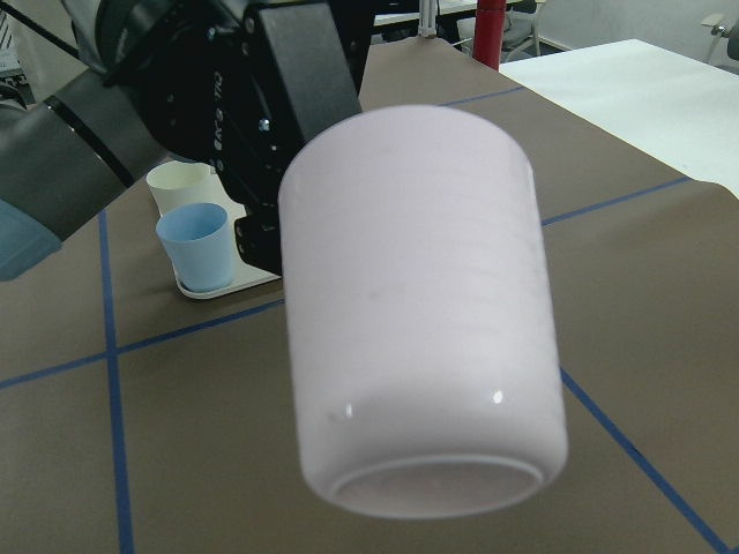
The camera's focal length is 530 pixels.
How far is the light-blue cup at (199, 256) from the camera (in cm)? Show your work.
Actual size ≈ 10.3 cm
Endpoints: (186, 204), (209, 290)
Size in the image = √((209 - 186)² + (290 - 204)²) = 89 px
Distance from the camera = focal length × actual size / size in the image = 530 × 10.3 / 89 = 61.3 cm
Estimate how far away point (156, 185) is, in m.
0.669
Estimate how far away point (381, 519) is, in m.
0.408
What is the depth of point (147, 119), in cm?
25.1
